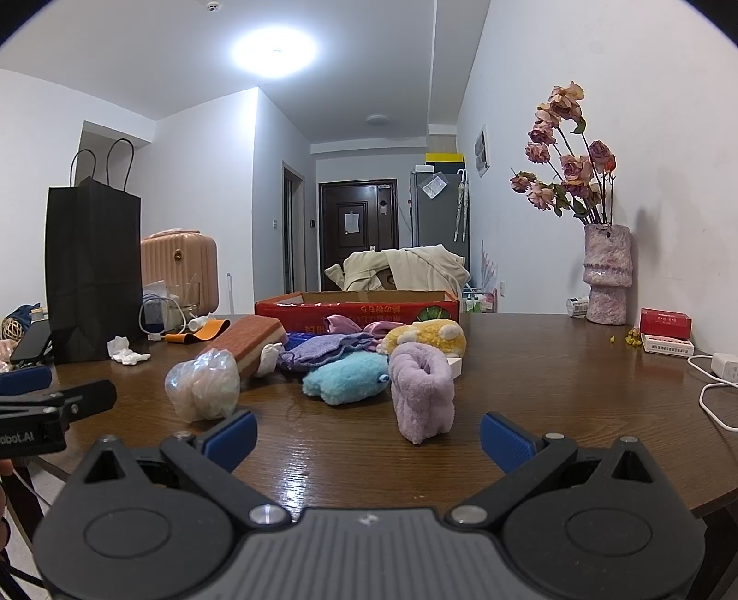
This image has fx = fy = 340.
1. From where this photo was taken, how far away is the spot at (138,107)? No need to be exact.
234 cm.
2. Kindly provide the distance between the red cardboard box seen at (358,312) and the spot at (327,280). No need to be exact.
469 cm.
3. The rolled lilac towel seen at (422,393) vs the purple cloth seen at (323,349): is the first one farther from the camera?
No.
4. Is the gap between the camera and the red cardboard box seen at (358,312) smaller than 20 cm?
No.
